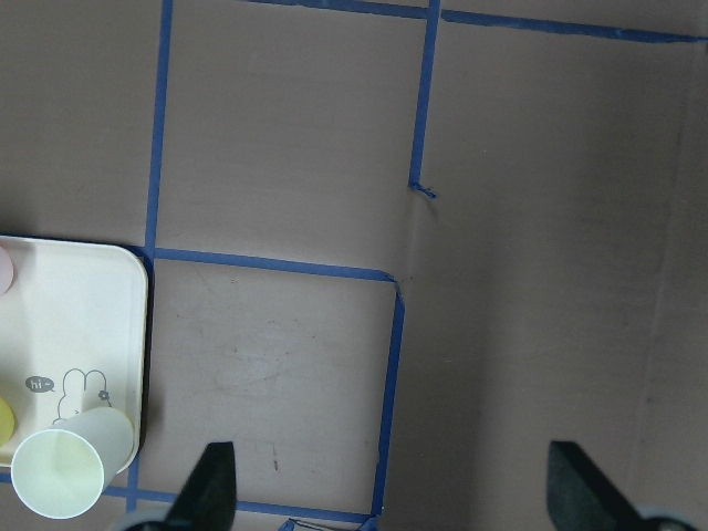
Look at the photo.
[request] depth from camera for pixel (22, 59)
[reply] 471 millimeters
[request] Need depth of pixel (346, 387) from the camera.
[reply] 491 millimeters
[request] Estimate the camera's range to pixel (436, 201).
[reply] 475 millimeters
[request] How far off is pixel (264, 214) from whoever took this picture?
[reply] 479 millimeters
[request] I'd like the distance from the camera to pixel (100, 102).
[reply] 473 millimeters
